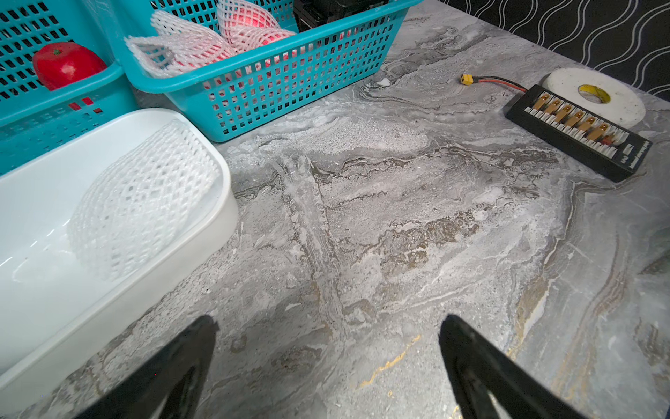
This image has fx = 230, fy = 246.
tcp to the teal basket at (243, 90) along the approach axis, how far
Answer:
About 21.1 centimeters.
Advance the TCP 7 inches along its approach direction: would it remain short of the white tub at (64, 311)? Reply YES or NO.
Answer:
NO.
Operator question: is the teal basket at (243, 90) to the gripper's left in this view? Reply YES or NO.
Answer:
YES.
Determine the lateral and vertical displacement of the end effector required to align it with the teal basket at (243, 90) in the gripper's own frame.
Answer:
9.4 centimeters left, 7.0 centimeters up.
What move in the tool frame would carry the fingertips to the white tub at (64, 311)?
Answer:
23.6 centimeters left, 9.0 centimeters down, 8.0 centimeters forward.
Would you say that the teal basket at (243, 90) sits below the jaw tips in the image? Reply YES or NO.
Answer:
NO.
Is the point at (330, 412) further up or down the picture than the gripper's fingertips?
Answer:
Down.
